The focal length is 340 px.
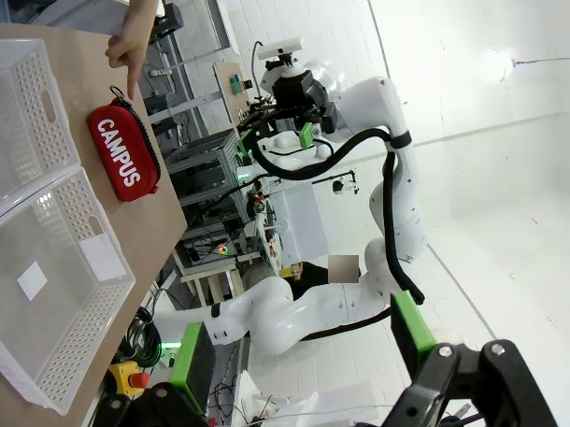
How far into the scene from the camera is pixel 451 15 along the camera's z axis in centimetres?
309.7

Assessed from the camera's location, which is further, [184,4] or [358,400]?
[184,4]

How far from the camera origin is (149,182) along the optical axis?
0.624 meters

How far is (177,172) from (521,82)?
4.086 metres

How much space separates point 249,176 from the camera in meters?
2.457

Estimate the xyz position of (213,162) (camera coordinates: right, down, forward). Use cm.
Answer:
(-52.3, -37.7, 242.5)

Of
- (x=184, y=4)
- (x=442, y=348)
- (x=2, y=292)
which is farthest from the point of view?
(x=184, y=4)

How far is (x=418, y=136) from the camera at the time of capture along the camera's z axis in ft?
12.206

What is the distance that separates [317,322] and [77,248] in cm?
55.9

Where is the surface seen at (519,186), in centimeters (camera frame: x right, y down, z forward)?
(316.7, -37.7, 382.0)

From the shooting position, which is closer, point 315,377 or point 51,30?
point 51,30

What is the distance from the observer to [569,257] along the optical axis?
265.5cm

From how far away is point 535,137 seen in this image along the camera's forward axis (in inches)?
139.26

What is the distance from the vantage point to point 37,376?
12.20 inches

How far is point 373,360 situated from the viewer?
2.671 m

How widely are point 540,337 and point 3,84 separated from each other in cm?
331.1

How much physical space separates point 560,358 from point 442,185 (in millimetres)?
2566

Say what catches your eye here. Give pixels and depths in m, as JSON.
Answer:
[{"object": "pouch", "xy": [123, 152], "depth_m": 0.597}]
